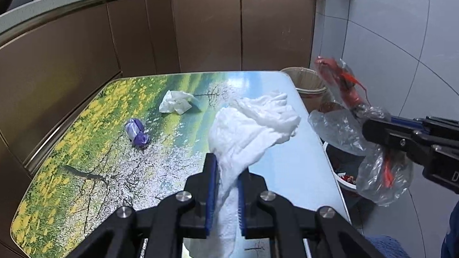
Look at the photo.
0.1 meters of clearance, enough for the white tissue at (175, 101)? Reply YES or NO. YES
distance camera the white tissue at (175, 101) 407 millimeters
